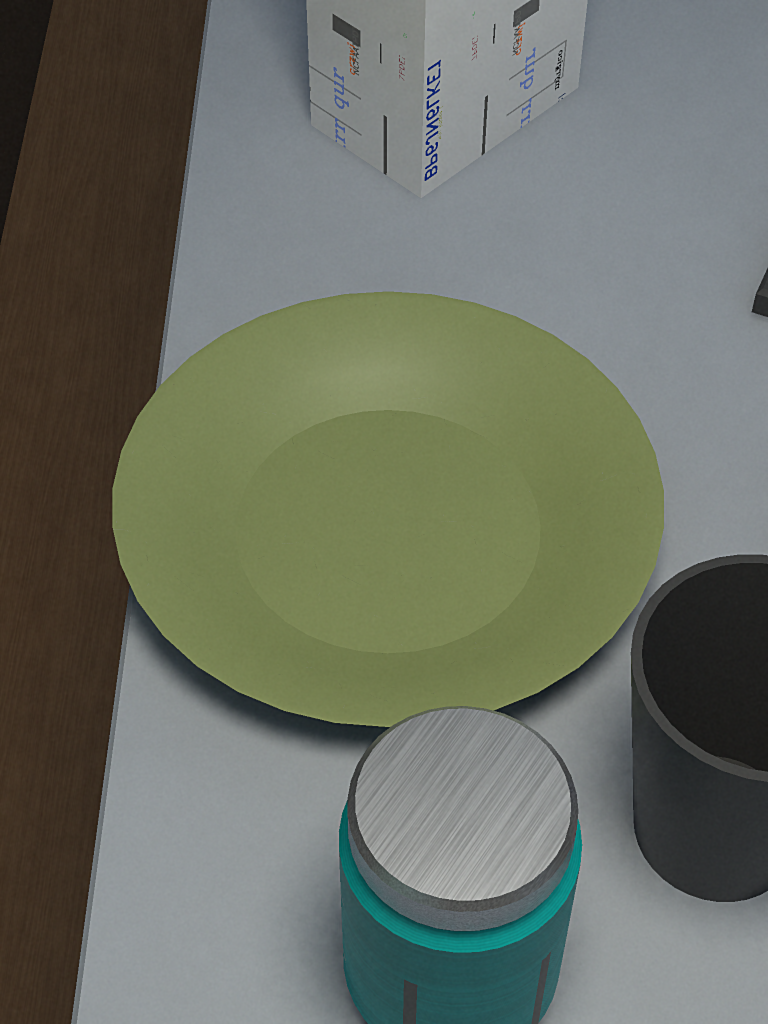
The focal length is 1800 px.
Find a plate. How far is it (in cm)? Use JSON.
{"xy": [387, 507], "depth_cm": 63.4}
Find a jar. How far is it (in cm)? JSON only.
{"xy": [457, 871], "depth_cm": 44.2}
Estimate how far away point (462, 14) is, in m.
0.68
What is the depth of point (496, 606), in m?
0.61
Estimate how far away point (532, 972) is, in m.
0.48
